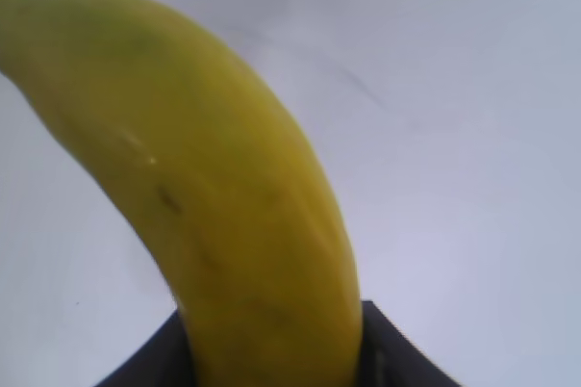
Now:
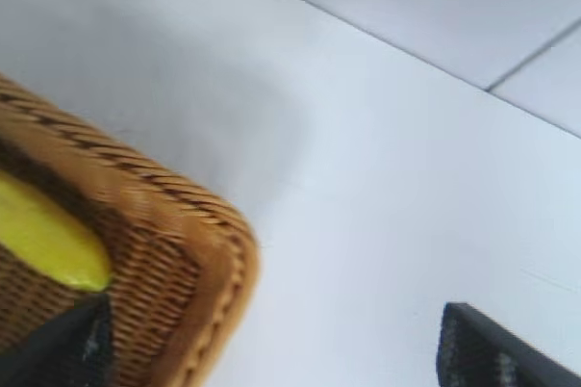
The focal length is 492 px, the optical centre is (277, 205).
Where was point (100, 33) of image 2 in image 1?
out of view
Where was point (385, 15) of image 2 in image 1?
out of view
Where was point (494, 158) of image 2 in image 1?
out of view
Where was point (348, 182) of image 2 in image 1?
out of view
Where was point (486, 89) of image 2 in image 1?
out of view
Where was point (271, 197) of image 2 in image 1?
out of view
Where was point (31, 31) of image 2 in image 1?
out of view
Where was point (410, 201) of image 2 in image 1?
out of view
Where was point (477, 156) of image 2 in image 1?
out of view
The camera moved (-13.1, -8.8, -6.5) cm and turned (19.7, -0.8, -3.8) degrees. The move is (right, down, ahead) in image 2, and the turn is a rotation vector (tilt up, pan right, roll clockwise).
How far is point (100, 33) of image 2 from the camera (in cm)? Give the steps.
In image 1: out of view, so can't triangulate
Depth ≈ 34.1 cm
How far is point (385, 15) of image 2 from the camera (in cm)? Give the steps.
In image 1: out of view, so can't triangulate
Depth ≈ 33.3 cm
